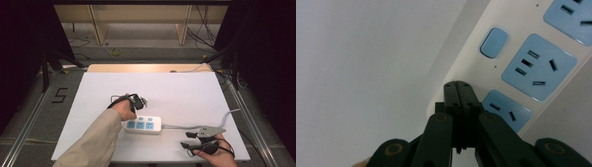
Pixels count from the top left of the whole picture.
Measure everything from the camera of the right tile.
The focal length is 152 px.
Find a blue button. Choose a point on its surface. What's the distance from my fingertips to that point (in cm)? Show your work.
Where the fingertips would meet: pixel (457, 93), depth ≈ 11.4 cm
Blue button: pixel (493, 42), depth ≈ 9.6 cm
Ahead = object depth − fingertip depth = 9.6 − 11.4 = -1.8 cm
Right of the fingertips ≈ 2.2 cm
Down from the fingertips ≈ -3.4 cm
Total distance = √(ahead² + right² + down²) = √((-1.8)² + 2.2² + (-3.4)²) = 4.4 cm
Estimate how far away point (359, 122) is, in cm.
16.2
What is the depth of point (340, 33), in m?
0.14
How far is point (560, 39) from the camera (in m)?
0.09
